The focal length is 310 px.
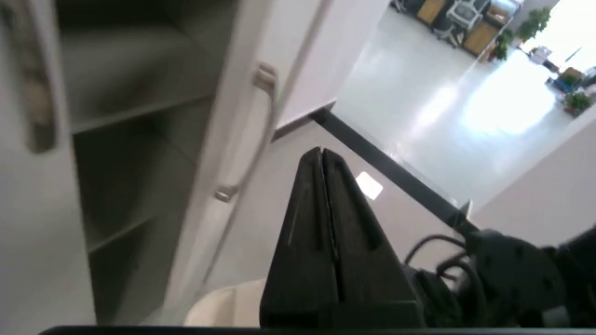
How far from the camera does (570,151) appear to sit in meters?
1.081

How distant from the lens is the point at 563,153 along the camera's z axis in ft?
3.589

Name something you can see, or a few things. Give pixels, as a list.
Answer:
- handle [271, 117]
